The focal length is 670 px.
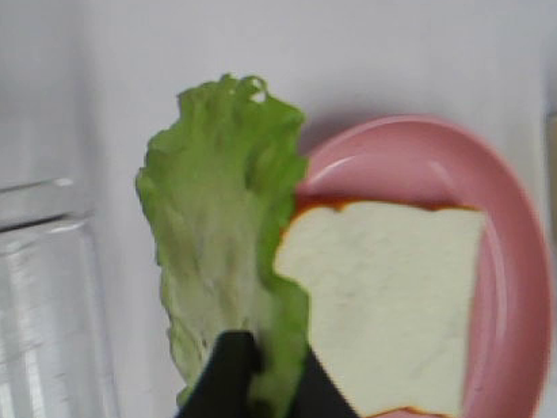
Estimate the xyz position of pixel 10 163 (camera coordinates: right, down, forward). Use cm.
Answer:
(-10.0, -1.7, 24.7)

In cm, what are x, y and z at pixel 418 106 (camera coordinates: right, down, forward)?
(7.5, -5.5, 36.1)

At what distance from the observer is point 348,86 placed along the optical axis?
334 mm

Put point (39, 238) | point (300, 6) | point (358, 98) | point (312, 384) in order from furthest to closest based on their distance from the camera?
point (358, 98), point (300, 6), point (39, 238), point (312, 384)

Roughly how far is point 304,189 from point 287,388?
0.218 m

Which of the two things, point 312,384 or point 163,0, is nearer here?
point 312,384

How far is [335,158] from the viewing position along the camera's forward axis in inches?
12.39

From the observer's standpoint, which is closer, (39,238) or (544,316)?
(39,238)

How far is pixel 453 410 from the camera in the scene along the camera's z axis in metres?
0.349

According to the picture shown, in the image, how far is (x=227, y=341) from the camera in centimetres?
11.1

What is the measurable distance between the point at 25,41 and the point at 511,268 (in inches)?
10.91

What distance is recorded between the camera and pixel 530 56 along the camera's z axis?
0.409m

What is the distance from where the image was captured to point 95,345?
0.267 m

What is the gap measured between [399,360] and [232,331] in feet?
0.732

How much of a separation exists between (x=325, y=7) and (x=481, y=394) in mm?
226

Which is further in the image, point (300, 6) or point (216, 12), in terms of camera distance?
point (300, 6)

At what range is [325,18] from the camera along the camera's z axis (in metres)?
0.324

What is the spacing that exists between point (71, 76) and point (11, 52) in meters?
0.023

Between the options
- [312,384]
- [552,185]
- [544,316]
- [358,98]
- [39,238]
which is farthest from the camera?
[552,185]

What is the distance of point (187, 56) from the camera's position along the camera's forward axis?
0.285 meters

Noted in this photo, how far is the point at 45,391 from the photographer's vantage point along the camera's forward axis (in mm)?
255

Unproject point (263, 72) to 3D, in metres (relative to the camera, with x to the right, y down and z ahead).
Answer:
(-0.007, -0.063, 0.306)

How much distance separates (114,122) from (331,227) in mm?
105
